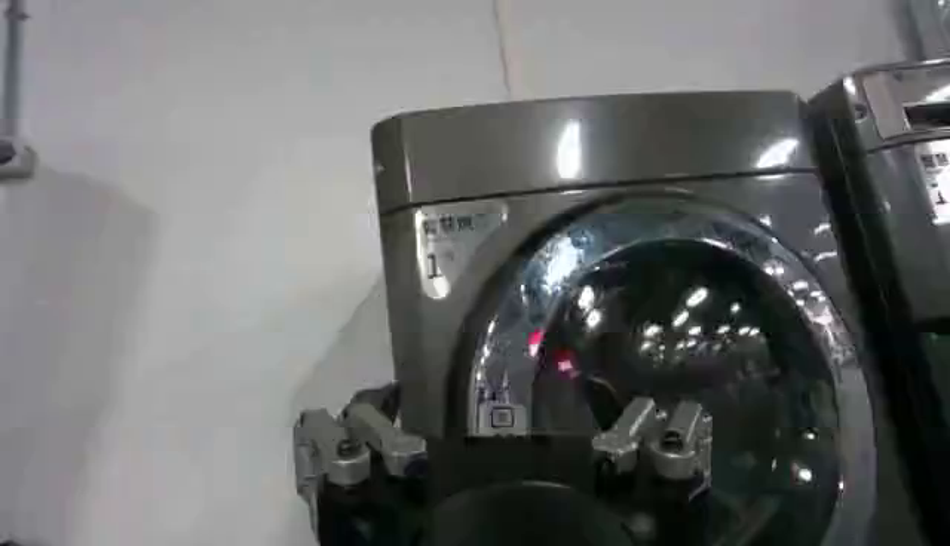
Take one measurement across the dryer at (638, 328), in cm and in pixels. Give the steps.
Physical size ≈ 65.6 cm
Edge pixels: (394, 349), (853, 311)
Apparent size = √((853 - 394)² + (349 - 311)²) = 461 px
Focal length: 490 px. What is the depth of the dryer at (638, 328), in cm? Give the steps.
Distance = focal length · physical size / apparent size = 490 · 65.6 / 461 = 69.7 cm
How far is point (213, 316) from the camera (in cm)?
132.3
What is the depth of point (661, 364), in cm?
70.8
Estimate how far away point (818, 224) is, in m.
0.722
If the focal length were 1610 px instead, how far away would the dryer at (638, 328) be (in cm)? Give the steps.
Distance = focal length · physical size / apparent size = 1610 · 65.6 / 461 = 229.1 cm
